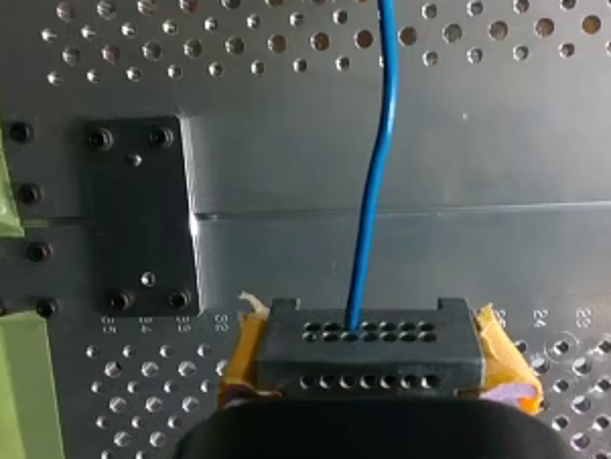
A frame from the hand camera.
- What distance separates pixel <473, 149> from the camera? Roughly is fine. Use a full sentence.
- The distance from the camera to pixel <473, 149> is 28 centimetres.
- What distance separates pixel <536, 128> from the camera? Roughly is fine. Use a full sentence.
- The distance from the camera to pixel <536, 128> is 27 centimetres.
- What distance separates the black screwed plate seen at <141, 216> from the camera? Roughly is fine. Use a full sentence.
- The distance from the camera to the black screwed plate seen at <141, 216> is 31 centimetres.
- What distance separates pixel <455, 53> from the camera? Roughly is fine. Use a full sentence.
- The distance from the camera to pixel <455, 53> is 27 centimetres.
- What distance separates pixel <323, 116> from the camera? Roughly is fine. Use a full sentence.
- The distance from the camera to pixel <323, 116> is 29 centimetres.
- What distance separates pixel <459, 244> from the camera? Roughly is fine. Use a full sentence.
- The distance from the camera to pixel <459, 244> is 29 centimetres.
